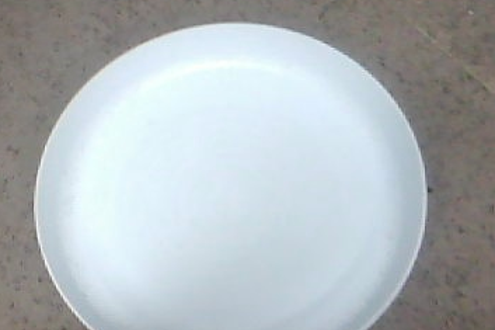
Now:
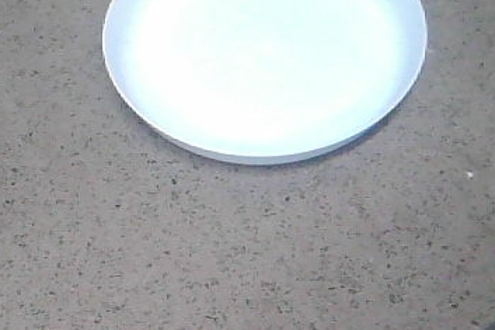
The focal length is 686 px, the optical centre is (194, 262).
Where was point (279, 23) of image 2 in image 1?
[247, 160]
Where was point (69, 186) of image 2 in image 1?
out of view
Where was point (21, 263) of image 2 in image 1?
out of view
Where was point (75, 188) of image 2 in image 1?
out of view
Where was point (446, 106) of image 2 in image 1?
[451, 269]
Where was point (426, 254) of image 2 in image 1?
out of view
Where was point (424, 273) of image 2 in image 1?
out of view
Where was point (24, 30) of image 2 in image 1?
out of view
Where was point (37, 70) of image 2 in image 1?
out of view
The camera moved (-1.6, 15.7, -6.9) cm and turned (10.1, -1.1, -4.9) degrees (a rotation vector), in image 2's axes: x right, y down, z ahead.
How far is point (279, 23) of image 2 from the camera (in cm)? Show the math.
Match in image 1: (247, 160)
Lens distortion: small
Without the rotation = (247, 160) rotated by (-10.1, 1.1, 4.9) degrees = (263, 287)
Disparity in y = 287 - 23 = 264 px
Pixels from centre = 287 - 262 = 25 px
Depth = (focal length * move down - pixels from centre * move ahead) / disparity = (686 * 15.7 - 25 * (-6.9)) / 264 = (10770.2 - (-172.5)) / 264 = 10942.7 / 264 = 41.4 cm
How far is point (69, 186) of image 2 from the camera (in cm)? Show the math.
Match in image 1: out of view, so can't triangulate
Estimated depth: about 37.4 cm
